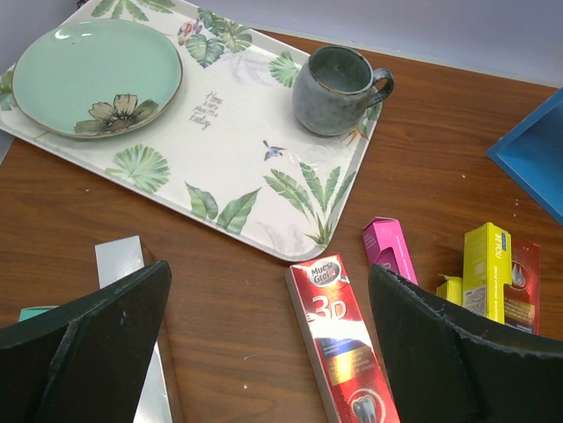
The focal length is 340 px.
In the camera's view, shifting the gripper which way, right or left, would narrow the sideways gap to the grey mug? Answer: right
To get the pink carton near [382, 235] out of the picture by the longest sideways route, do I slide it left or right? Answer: left
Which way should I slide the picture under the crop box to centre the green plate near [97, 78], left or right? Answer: right
